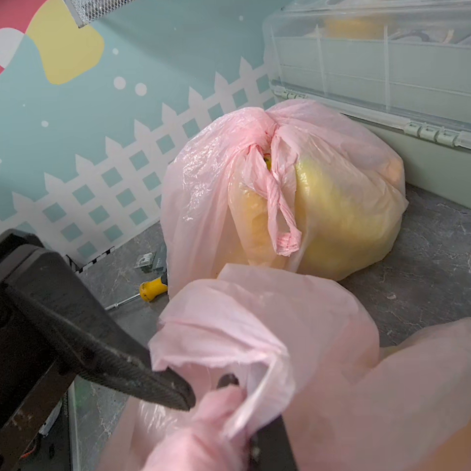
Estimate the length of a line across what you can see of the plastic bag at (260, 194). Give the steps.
Physical size ≈ 27.8 cm
Opposite edges: (162, 204), (403, 181)
Size in pixels = √((403 − 162)² + (204 − 181)²) = 242 px
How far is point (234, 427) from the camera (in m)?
0.072
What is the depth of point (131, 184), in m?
0.661
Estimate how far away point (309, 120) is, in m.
0.359
